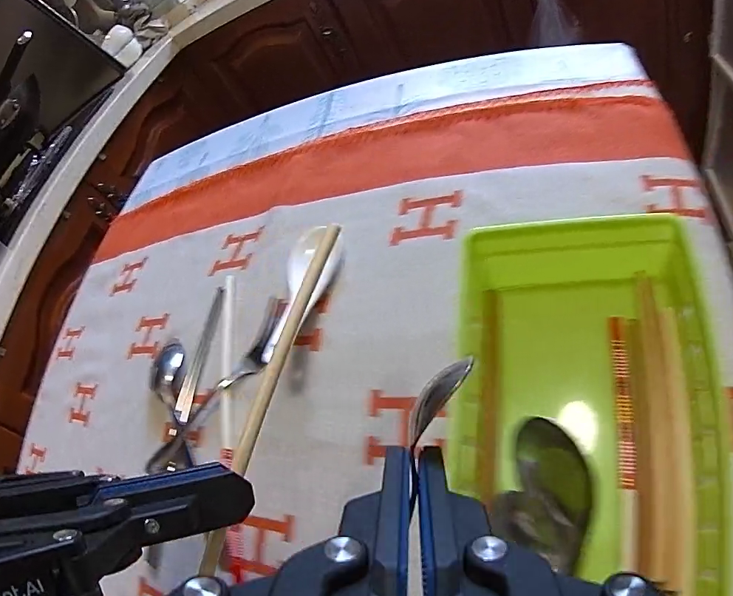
> Range to the large spoon at (554, 466)? Roughly is fine.
Maybe 166 millimeters.
> What's the z-distance of the spot at pixel (298, 521) from the camera? Roughly is fine.
Close to 233 millimeters.
> Verify: the spot at pixel (157, 273) has smaller depth from the camera than the spot at pixel (690, 343). (yes/no)
no
> in the picture how much farther away the spot at pixel (168, 577) is than the spot at pixel (68, 486)
Roughly is fine.
Approximately 110 millimeters.
> distance from the large spoon at (554, 466) to the spot at pixel (68, 486)? Roughly is fine.
Just about 197 millimeters.
> Using depth, how far is the spot at pixel (450, 593) from the spot at pixel (690, 343)? Roughly is fine.
Roughly 180 millimeters.
> How far is the spot at pixel (450, 593) from where the picture was taken? Roughly is fine.
Maybe 66 millimeters.
